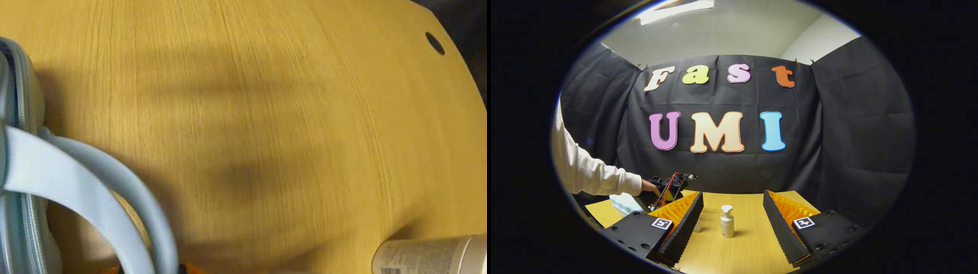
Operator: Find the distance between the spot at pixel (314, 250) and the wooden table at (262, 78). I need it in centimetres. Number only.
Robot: 17.7
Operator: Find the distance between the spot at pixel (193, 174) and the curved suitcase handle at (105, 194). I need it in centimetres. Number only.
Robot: 11.5
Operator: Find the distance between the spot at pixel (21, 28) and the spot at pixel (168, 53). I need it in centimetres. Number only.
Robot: 15.2
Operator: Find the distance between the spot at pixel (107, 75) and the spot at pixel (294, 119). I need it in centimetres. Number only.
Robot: 16.7
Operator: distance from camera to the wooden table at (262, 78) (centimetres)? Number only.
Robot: 26.1
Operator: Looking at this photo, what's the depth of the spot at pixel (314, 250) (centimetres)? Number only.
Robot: 22.1
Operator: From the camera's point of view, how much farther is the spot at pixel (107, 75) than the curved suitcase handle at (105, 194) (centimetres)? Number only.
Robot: 11.6
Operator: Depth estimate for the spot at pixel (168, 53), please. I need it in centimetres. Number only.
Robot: 23.5
